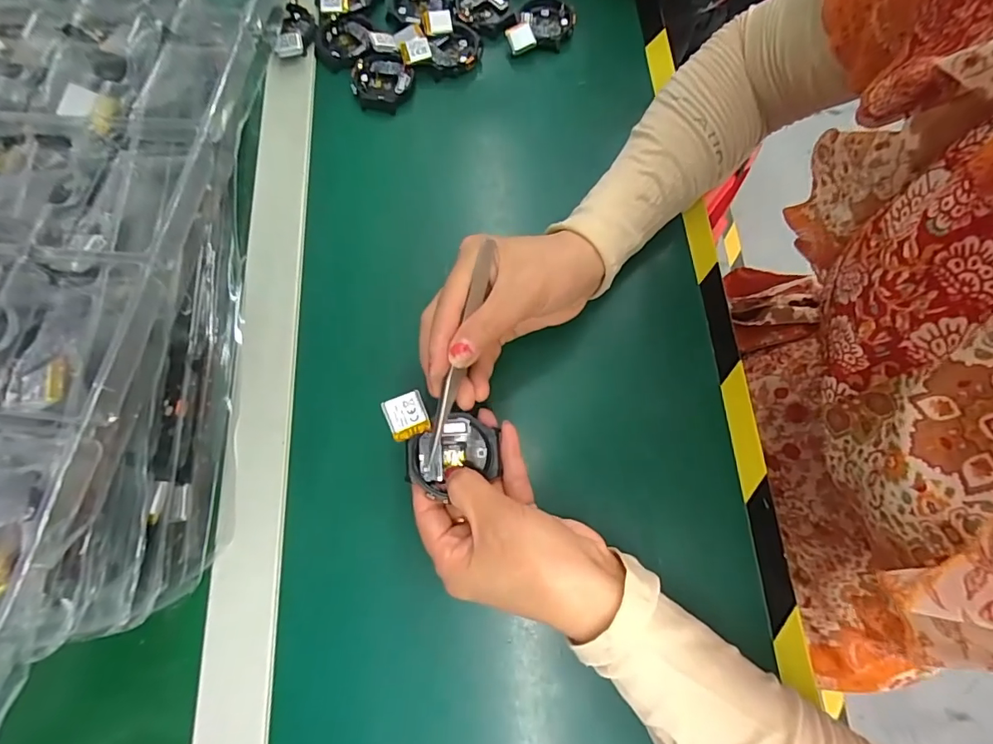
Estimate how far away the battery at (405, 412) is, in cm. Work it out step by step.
Edges: (398, 395), (414, 436)
Actual size across the line of sight ≈ 2.4 cm
Apparent size = √((414 − 398)² + (436 − 395)²) = 44 px
Focal length ≈ 480 px
Distance from the camera = focal length × actual size ÷ apparent size = 480 × 2.4 ÷ 44 = 26.2 cm
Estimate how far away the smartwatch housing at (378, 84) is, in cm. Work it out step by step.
Edges: (350, 83), (414, 83)
Actual size across the line of sight ≈ 5.2 cm
Apparent size = 414 − 350 = 64 px
Distance from the camera = focal length × actual size ÷ apparent size = 480 × 5.2 ÷ 64 = 39.0 cm
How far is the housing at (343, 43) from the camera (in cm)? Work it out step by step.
Edges: (315, 44), (371, 44)
Actual size across the line of sight ≈ 4.8 cm
Apparent size = 371 − 315 = 56 px
Distance from the camera = focal length × actual size ÷ apparent size = 480 × 4.8 ÷ 56 = 41.1 cm
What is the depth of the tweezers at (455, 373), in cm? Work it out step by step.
Edges: (492, 238), (431, 478)
Actual size across the line of sight ≈ 13.9 cm
Apparent size = √((492 − 431)² + (478 − 238)²) = 248 px
Distance from the camera = focal length × actual size ÷ apparent size = 480 × 13.9 ÷ 248 = 26.9 cm
